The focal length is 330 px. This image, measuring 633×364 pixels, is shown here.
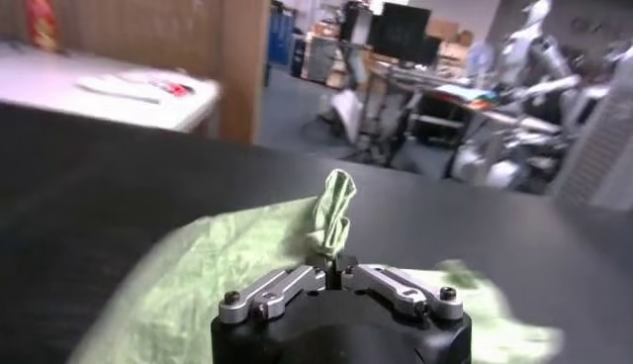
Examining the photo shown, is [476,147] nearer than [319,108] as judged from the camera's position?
Yes

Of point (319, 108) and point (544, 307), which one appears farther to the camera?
point (319, 108)

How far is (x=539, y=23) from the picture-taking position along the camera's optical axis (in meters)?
2.445

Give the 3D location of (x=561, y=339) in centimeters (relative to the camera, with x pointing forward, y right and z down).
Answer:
(33.6, 25.6, 16.4)

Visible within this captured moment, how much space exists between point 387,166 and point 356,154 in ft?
1.864

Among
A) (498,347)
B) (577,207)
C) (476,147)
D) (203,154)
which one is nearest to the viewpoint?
(498,347)

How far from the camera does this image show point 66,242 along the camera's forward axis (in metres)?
0.318

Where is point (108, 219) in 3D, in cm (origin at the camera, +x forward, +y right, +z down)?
(36.2, -23.4, 4.1)

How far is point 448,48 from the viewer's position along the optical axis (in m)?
6.910

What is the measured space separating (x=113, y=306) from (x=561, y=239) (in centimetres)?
64.1

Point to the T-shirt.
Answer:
[334, 208]

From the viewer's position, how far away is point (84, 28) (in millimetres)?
1201

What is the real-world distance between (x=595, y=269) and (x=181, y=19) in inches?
56.79

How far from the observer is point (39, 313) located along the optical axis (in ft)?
0.815

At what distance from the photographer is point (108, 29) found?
1.217 meters

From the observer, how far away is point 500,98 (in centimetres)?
253.9

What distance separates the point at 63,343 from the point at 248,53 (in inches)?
38.02

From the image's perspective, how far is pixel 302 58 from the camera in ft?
22.812
